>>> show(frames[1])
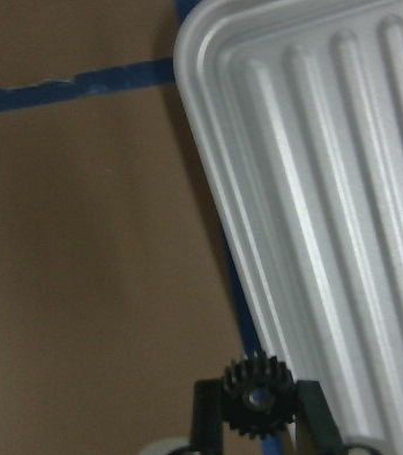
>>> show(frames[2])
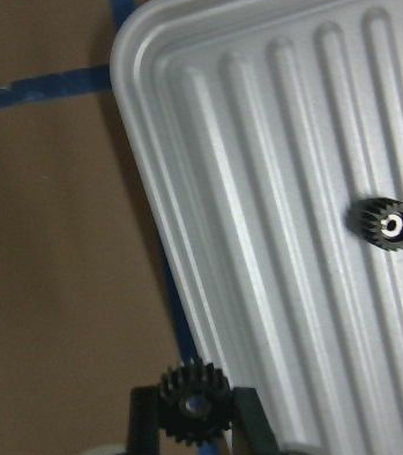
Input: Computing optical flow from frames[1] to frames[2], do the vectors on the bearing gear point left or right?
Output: Left.
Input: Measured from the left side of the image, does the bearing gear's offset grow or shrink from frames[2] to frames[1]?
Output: Grow.
